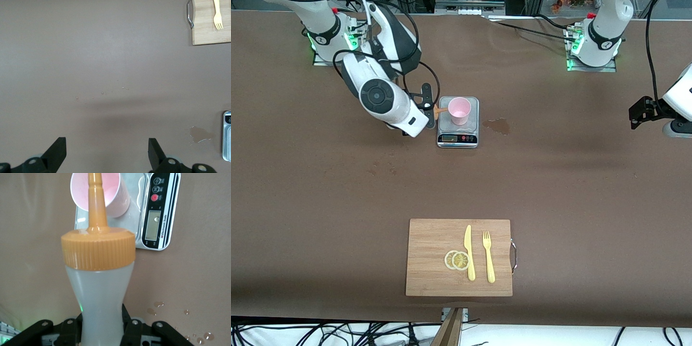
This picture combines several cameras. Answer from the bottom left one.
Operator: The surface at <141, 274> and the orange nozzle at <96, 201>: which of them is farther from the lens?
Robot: It would be the surface at <141, 274>.
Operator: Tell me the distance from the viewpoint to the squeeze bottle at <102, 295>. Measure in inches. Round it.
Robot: I'd say 4 inches.
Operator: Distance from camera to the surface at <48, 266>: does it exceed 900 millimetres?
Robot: No.
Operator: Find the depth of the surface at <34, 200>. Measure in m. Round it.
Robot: Around 0.40 metres.
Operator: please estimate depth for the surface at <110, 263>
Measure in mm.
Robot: About 81 millimetres from the camera.
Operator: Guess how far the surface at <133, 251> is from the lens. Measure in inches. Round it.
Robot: About 4 inches from the camera.
